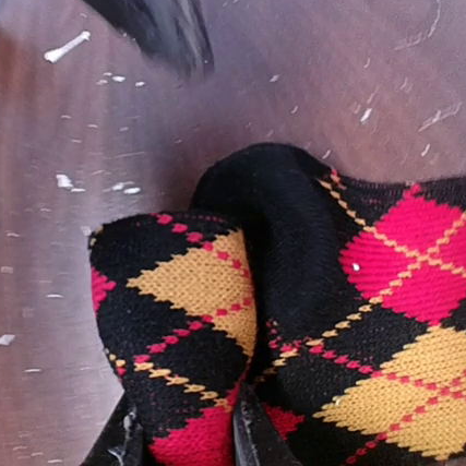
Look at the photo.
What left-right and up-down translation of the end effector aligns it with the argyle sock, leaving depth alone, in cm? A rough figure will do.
right: 4 cm, up: 3 cm

